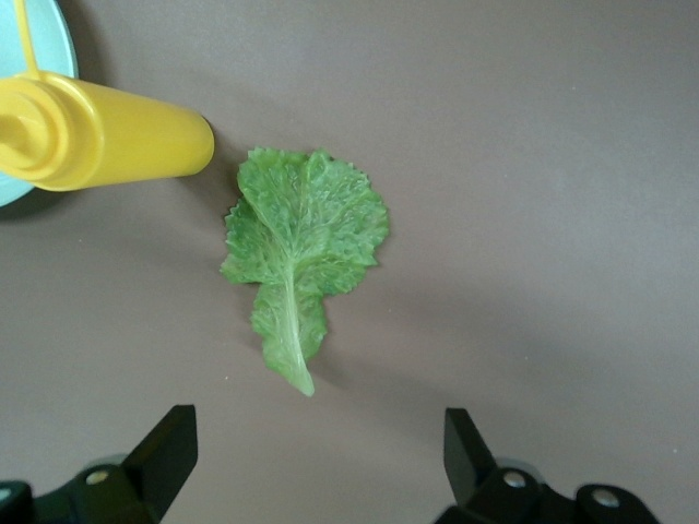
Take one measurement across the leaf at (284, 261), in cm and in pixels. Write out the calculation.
Physical span ≈ 13.6 cm
Endpoints: (253, 326), (335, 159)
Apparent span = √((335 − 253)² + (326 − 159)²) = 186 px
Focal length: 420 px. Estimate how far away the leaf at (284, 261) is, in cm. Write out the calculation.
Depth = focal length × physical span ÷ apparent span = 420 × 13.6 ÷ 186 = 30.7 cm
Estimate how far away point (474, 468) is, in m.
0.114
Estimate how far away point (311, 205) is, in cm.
29.8
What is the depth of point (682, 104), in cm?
29.0
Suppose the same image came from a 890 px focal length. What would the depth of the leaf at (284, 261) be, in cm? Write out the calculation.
Depth = focal length × physical span ÷ apparent span = 890 × 13.6 ÷ 186 = 65.1 cm
